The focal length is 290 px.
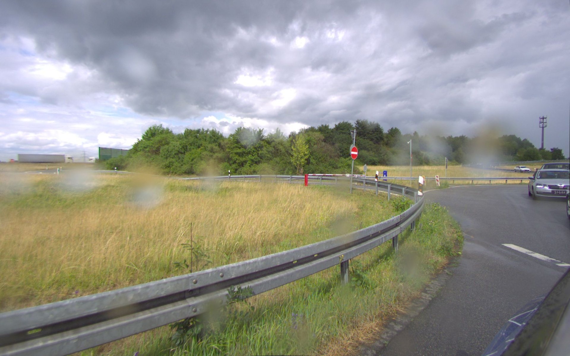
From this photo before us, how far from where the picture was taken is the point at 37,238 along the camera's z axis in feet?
24.6

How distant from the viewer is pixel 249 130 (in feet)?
197

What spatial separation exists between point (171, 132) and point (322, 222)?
7723cm

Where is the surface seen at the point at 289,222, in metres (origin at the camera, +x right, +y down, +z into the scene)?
(0.25, 1.38, 8.90)

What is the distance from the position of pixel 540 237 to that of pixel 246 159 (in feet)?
153

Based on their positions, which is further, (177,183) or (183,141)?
(183,141)

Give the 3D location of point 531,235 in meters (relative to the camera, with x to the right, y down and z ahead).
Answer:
(5.52, 1.30, 6.50)

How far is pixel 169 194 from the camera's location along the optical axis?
75.9 ft

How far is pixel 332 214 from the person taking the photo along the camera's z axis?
10.8m

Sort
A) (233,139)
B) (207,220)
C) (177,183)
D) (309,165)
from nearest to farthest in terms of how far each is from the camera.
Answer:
1. (207,220)
2. (177,183)
3. (309,165)
4. (233,139)

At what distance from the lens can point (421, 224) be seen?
7.25m

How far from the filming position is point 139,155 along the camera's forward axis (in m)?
63.6

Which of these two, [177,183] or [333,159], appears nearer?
[177,183]

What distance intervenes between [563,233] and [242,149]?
1857 inches

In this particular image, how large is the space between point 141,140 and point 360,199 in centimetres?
7427

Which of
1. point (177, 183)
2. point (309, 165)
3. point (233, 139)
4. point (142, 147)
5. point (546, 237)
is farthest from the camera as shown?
point (142, 147)

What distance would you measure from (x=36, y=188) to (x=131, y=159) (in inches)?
1755

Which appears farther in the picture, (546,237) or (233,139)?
(233,139)

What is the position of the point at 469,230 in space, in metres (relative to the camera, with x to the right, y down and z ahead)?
(4.65, 1.32, 7.25)

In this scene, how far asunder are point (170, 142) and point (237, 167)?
59.2 ft

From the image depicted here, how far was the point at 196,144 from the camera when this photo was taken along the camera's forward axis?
60358mm

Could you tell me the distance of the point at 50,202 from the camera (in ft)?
55.0

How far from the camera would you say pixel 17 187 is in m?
20.5
